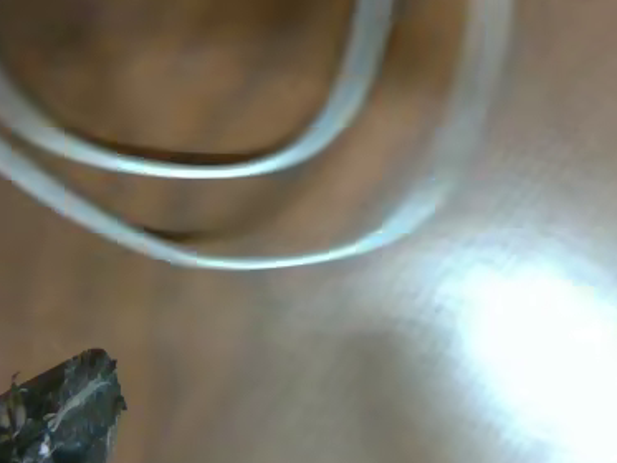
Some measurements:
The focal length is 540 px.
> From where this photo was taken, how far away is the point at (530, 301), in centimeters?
16 centimeters
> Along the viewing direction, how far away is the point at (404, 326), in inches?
6 inches
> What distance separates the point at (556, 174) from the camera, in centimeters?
14 centimeters
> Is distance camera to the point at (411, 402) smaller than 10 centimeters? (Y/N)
N
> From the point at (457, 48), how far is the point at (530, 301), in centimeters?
8 centimeters
